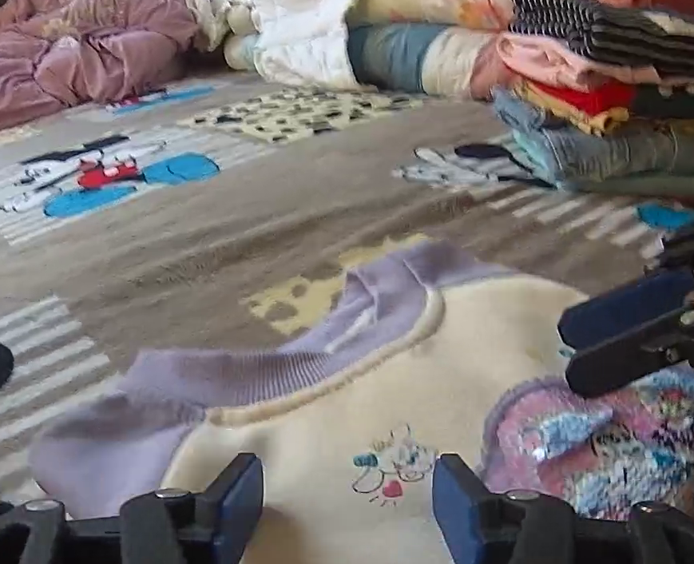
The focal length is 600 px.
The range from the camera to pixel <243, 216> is 18.1 inches.
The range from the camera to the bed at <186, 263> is 15.3 inches.
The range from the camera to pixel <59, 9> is 48.2 inches.
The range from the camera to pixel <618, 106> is 17.8 inches.
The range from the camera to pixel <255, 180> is 21.3 inches.
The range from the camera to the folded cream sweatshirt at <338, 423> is 7.7 inches.
